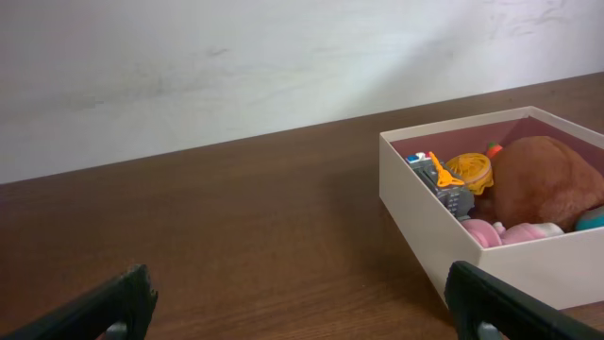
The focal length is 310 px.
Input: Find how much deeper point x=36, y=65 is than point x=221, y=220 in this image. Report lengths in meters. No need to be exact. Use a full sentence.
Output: The camera's distance to point x=36, y=65 is greater than its distance to point x=221, y=220 by 0.10 meters.
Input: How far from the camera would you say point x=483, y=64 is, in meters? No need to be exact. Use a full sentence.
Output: Point x=483, y=64 appears at a camera distance of 0.63 meters.
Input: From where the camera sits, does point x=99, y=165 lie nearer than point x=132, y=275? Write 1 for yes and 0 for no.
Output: 0
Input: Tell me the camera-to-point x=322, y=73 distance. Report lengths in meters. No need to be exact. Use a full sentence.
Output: Seen from the camera, point x=322, y=73 lies at a depth of 0.59 meters.
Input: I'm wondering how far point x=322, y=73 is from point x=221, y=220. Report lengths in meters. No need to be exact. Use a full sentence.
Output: From point x=221, y=220 to point x=322, y=73 it is 0.34 meters.
